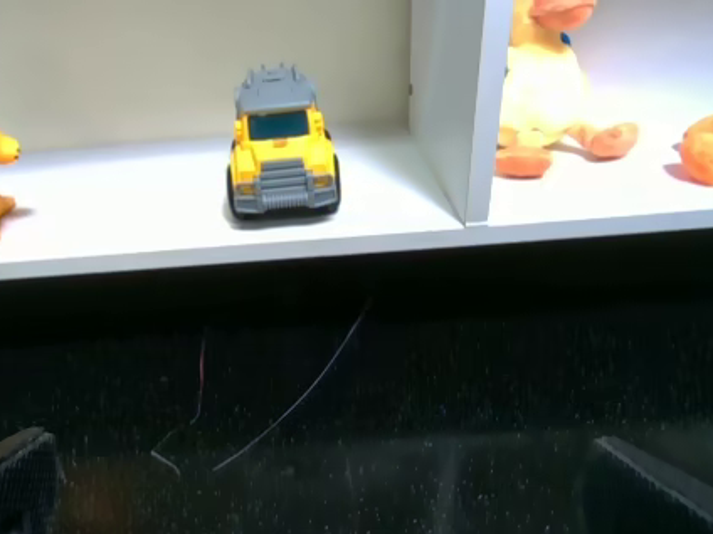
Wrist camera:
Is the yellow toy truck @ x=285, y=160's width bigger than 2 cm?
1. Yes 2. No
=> 1
